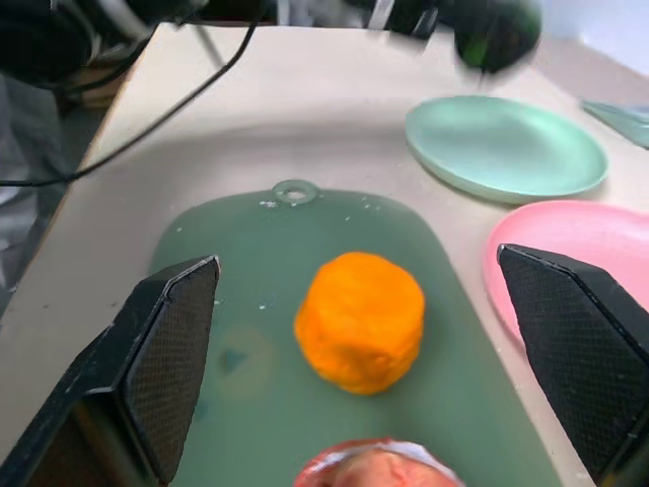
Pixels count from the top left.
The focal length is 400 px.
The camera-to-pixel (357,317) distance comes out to 192mm.
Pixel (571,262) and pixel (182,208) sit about 299mm from each other.
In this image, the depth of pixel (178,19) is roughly 276mm.
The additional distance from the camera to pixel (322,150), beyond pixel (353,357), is 213mm.
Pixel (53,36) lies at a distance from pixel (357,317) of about 251mm.
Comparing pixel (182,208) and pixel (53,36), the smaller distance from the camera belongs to pixel (53,36).
